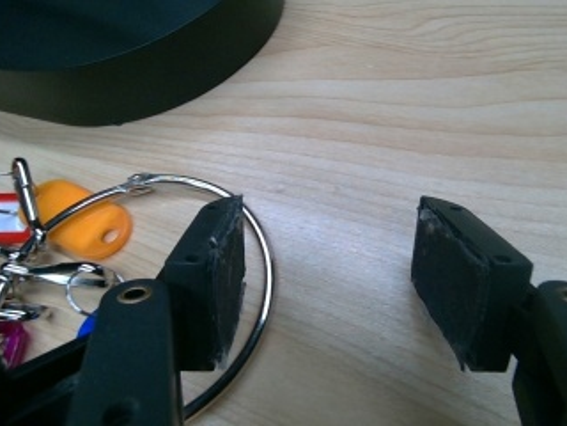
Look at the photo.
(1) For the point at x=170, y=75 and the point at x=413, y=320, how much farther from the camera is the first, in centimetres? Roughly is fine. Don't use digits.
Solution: five centimetres
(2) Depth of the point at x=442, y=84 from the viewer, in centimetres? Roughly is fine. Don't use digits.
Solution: fourteen centimetres
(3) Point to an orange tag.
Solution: x=89, y=217
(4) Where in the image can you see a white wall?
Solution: white wall not visible
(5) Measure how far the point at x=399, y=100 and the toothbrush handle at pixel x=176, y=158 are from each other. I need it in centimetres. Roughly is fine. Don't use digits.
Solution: toothbrush handle not visible
